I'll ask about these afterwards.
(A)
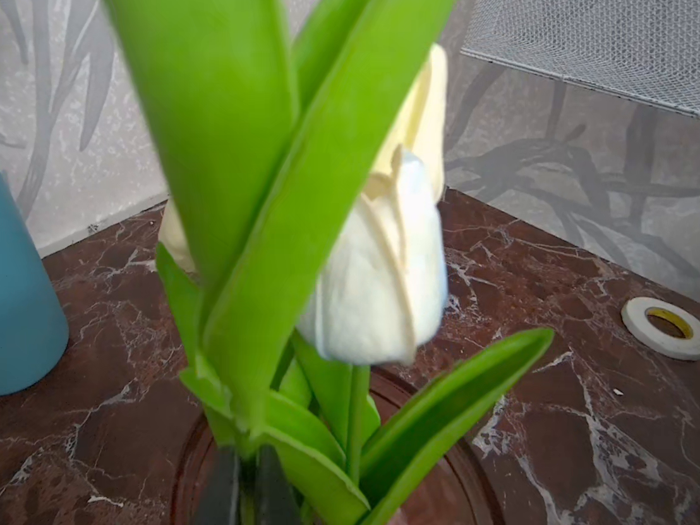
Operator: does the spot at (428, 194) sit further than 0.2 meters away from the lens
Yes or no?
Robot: No.
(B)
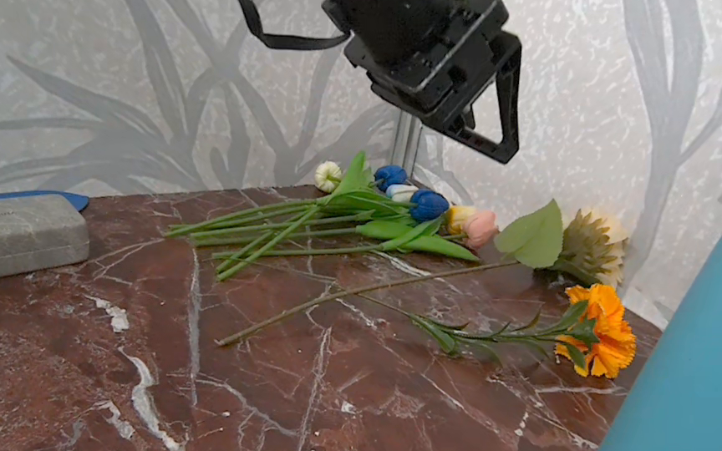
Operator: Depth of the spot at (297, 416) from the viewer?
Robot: 0.359 meters.
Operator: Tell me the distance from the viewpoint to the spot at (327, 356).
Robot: 0.424 meters.
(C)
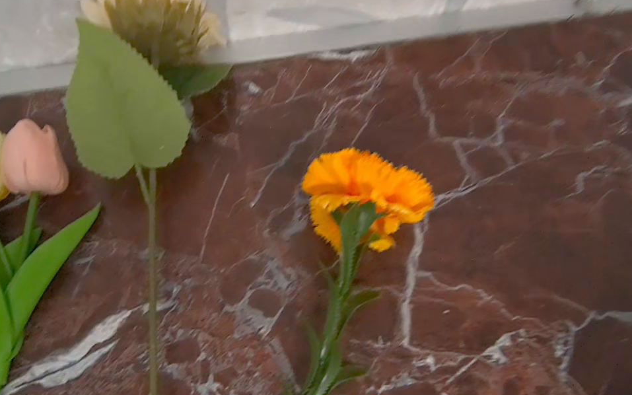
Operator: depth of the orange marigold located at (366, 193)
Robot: 0.243 meters.
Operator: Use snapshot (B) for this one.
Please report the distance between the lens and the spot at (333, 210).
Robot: 0.641 meters.
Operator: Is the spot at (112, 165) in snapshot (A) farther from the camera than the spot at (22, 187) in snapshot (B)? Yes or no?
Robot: No.
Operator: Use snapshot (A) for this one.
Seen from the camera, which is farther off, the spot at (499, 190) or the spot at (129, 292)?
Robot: The spot at (499, 190).
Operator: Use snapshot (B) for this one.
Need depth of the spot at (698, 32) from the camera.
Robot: 0.564 meters.
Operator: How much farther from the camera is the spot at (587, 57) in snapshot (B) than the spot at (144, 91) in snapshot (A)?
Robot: 0.603 meters.
